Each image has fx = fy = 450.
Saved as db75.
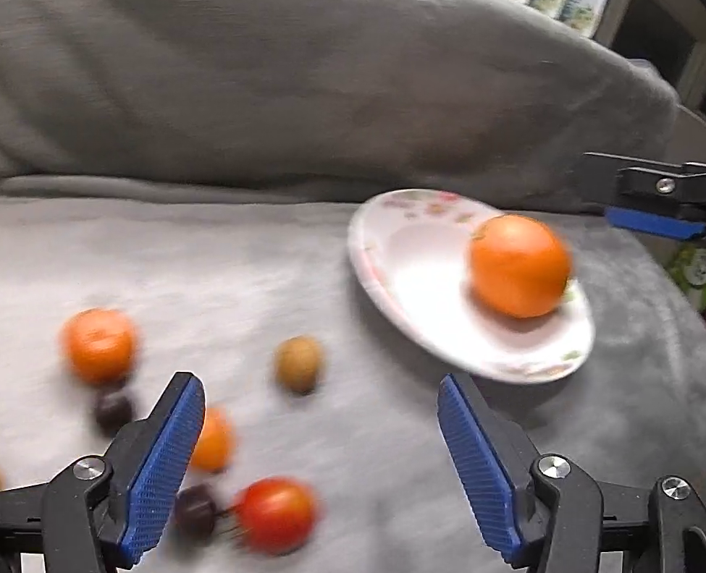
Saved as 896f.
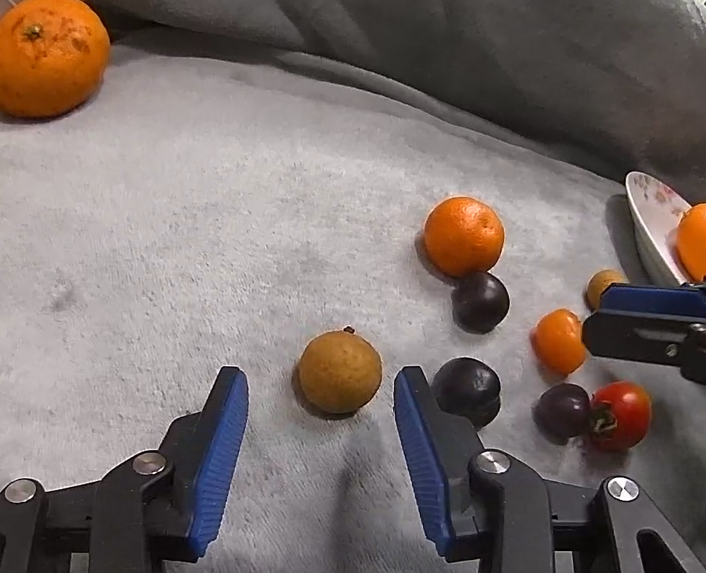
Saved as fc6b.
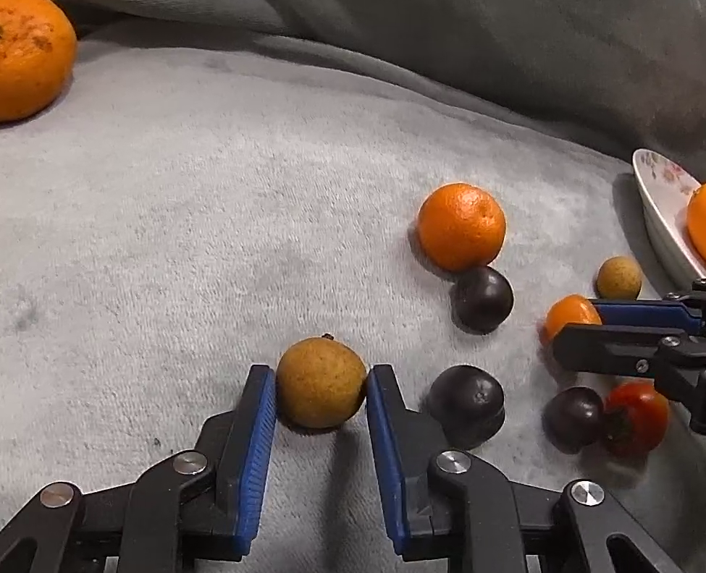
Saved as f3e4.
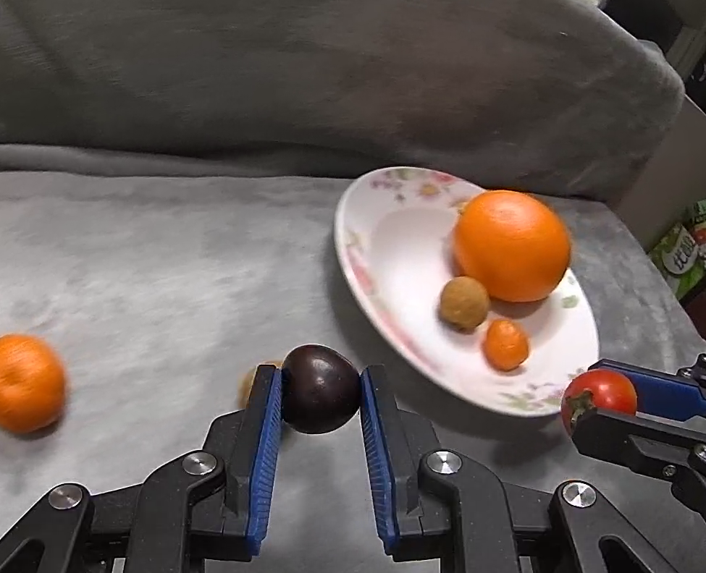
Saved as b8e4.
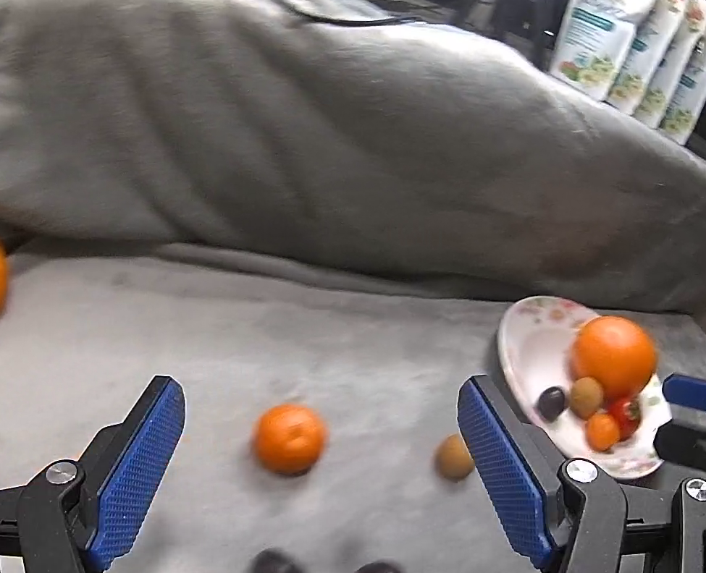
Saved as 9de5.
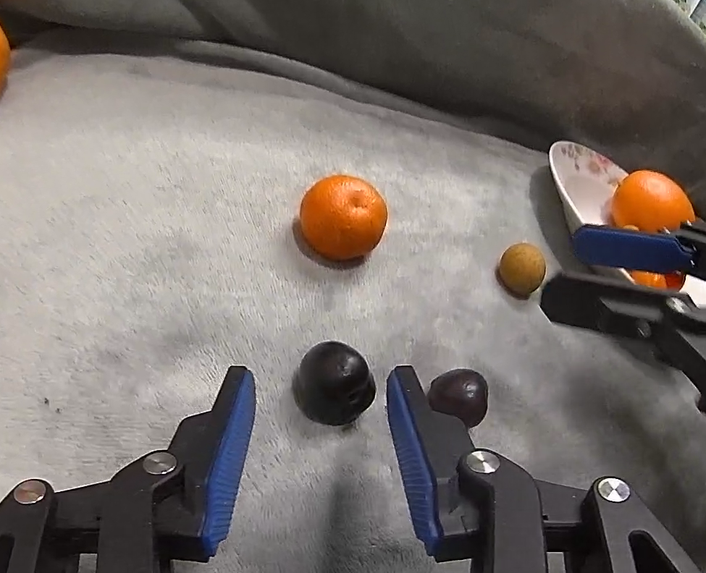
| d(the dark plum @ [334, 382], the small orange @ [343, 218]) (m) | 0.070 |
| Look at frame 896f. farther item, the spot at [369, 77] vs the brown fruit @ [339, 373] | spot at [369, 77] |
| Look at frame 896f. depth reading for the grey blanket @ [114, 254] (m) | 0.148 |
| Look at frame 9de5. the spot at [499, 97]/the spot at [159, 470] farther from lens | spot at [499, 97] |
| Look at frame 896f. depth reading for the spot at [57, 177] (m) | 0.159 |
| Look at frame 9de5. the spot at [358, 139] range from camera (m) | 0.257 |
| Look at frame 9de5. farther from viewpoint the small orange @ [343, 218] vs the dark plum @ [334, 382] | small orange |
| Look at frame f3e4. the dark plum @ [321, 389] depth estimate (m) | 0.115 |
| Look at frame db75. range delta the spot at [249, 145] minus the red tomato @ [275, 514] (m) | 0.140 |
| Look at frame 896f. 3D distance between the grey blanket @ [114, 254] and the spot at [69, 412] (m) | 0.064 |
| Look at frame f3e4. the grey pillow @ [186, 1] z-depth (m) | 0.168 |
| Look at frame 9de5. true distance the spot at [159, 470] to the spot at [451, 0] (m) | 0.294 |
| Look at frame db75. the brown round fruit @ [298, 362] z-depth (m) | 0.209 |
